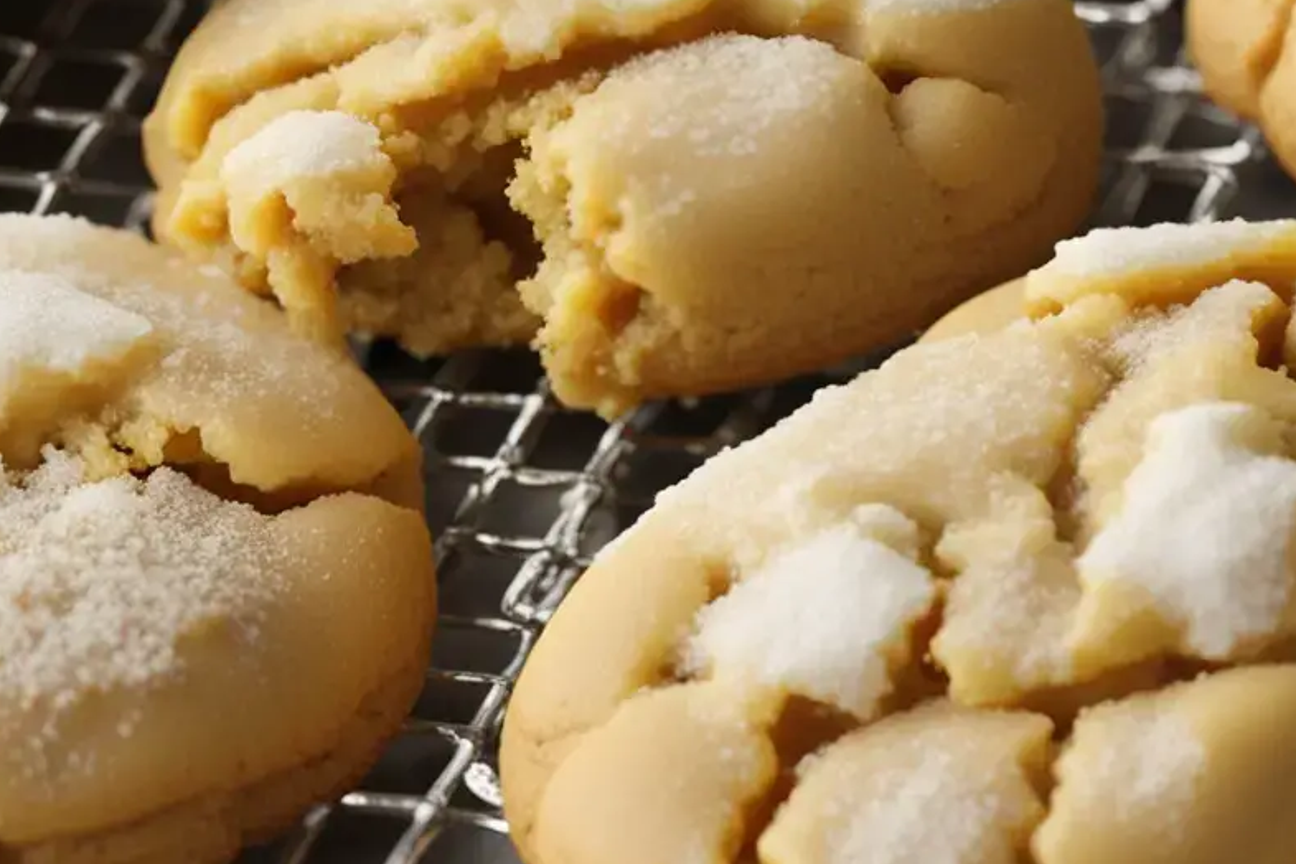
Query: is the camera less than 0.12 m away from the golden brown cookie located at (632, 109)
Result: Nope.
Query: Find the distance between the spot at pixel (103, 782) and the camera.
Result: Around 0.255 m.
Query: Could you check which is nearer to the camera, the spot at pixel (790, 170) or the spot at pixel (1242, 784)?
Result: Closer: the spot at pixel (1242, 784)
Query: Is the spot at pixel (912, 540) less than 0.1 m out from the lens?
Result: Nope.
